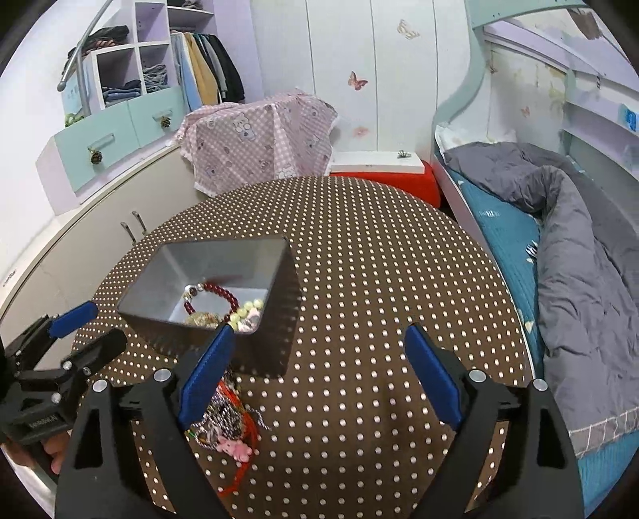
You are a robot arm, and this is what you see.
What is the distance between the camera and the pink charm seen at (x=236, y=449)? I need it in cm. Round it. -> 12
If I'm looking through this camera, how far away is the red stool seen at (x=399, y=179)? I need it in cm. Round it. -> 127
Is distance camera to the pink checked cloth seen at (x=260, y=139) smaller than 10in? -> No
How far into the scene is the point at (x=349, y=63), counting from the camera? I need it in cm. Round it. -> 115
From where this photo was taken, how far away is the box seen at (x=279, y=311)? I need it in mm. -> 171
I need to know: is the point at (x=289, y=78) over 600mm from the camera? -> Yes
